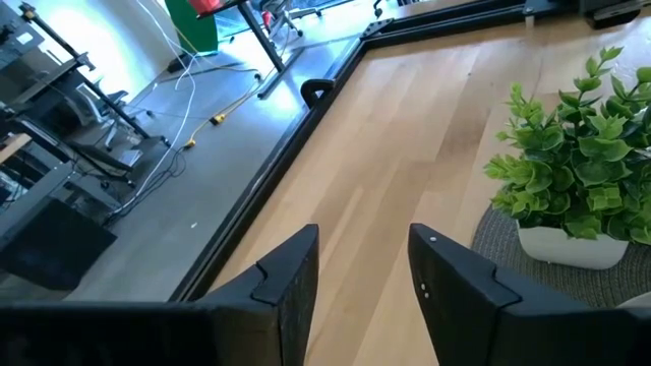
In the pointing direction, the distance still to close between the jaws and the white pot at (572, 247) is 4.7 inches.
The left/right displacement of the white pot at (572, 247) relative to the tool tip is 6.8 inches right.
